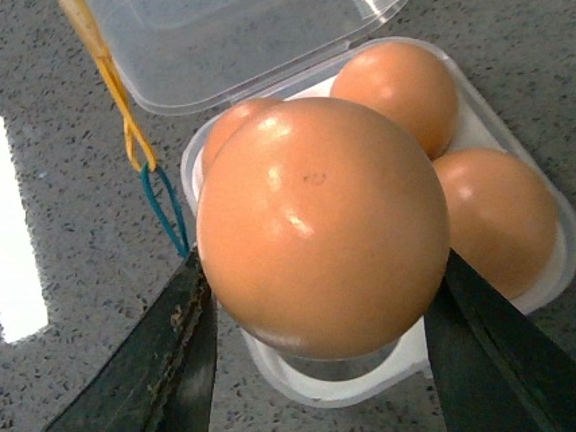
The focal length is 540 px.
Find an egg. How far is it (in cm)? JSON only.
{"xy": [323, 216], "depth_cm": 7.5}
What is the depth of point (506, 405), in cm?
6.8
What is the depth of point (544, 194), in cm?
14.1
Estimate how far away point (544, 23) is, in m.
0.232
